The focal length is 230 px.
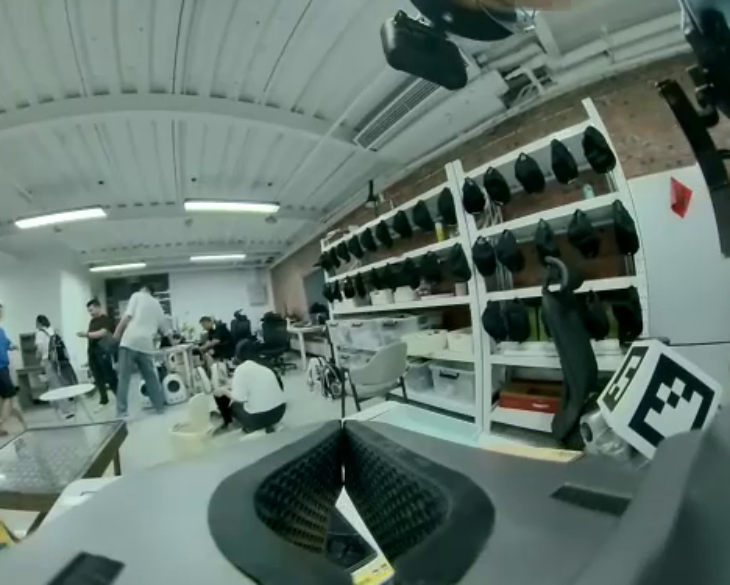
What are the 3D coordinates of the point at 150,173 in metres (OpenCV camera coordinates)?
(-2.521, -1.491, 2.015)

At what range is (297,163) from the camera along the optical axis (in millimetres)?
2810

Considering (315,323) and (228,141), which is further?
(315,323)

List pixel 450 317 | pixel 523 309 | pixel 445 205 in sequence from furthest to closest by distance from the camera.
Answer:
1. pixel 450 317
2. pixel 445 205
3. pixel 523 309

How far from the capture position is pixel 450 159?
7.892 feet

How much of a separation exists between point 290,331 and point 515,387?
383.9 cm

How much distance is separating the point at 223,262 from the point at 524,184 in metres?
5.45

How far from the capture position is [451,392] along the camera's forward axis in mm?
1883

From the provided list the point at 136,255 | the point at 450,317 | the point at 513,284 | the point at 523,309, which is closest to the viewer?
the point at 523,309

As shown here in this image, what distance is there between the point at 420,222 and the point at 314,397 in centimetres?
231.9

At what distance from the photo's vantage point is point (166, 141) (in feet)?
5.50

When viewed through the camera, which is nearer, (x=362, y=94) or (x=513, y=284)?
(x=362, y=94)

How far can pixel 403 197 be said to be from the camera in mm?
2931

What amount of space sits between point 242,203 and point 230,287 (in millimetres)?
2764

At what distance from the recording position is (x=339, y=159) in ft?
9.61

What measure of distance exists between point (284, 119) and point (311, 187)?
5.686 feet

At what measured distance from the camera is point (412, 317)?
2.18m

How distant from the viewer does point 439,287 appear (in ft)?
7.76

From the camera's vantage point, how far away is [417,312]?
7.869 feet

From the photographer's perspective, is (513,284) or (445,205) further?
(513,284)

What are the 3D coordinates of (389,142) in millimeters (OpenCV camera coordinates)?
(272, -1539, 2228)

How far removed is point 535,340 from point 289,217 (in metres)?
4.04

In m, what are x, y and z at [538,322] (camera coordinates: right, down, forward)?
(1.294, 0.203, 1.560)
